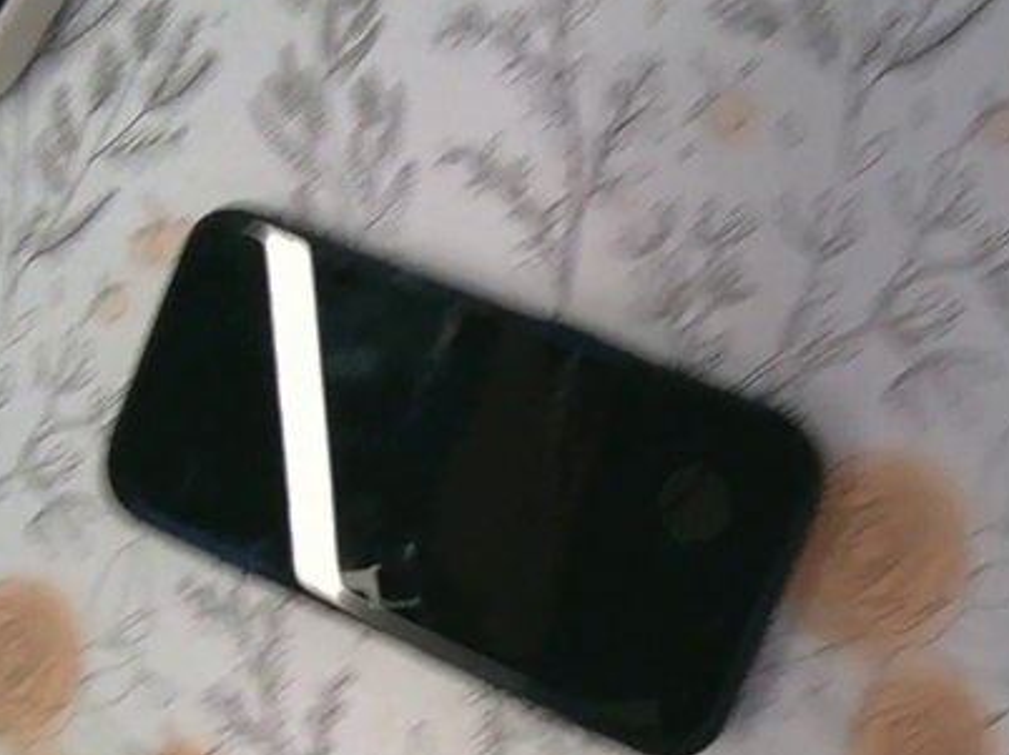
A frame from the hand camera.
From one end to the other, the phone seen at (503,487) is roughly 15.1 centimeters.
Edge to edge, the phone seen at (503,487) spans 7.3 centimeters.
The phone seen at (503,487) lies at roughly 22.5 centimeters from the camera.
